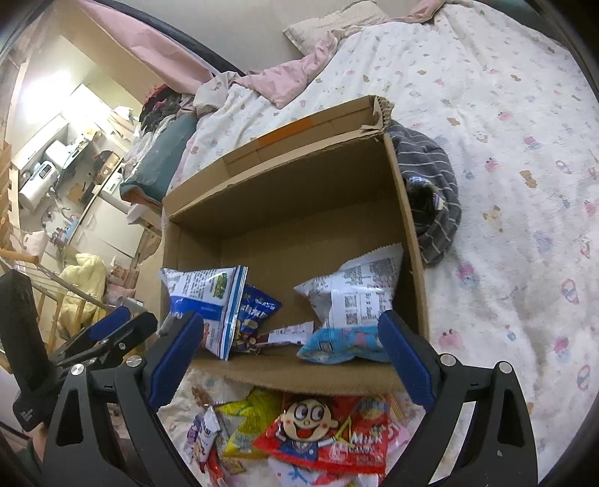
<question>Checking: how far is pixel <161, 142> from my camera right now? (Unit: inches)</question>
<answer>about 22.5 in</answer>
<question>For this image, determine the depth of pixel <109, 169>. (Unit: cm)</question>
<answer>about 208.9 cm</answer>
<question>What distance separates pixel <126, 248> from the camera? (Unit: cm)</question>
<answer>about 214.5 cm</answer>
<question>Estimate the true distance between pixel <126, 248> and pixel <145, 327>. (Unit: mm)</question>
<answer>about 2656 mm</answer>
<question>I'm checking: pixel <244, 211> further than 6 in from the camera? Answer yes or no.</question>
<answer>yes</answer>
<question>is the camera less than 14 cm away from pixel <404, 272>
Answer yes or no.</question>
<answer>no</answer>
